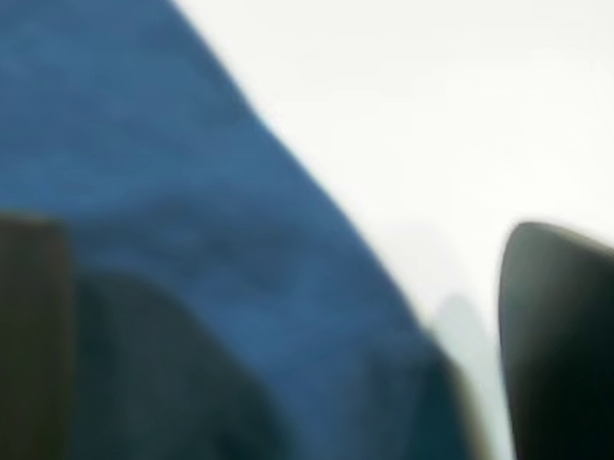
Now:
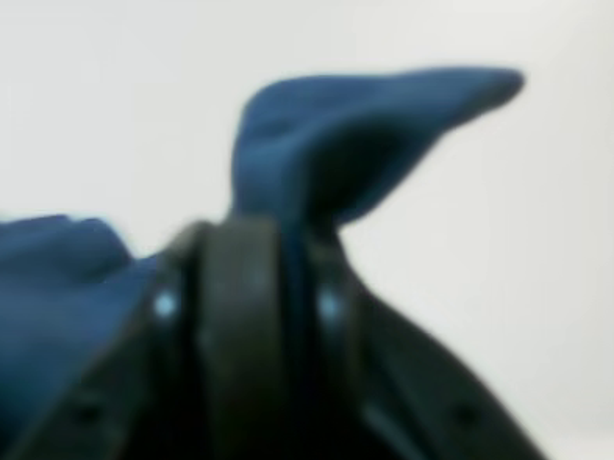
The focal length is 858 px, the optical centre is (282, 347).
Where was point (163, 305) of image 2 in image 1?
on the gripper
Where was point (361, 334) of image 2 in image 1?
on the gripper
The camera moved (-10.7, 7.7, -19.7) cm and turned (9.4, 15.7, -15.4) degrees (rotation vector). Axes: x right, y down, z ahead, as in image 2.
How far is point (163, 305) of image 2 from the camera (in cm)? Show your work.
In image 1: it moves with the camera, so can't triangulate
Depth: about 9.8 cm
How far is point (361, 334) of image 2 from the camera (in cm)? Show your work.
In image 1: it moves with the camera, so can't triangulate
Depth: about 9.6 cm
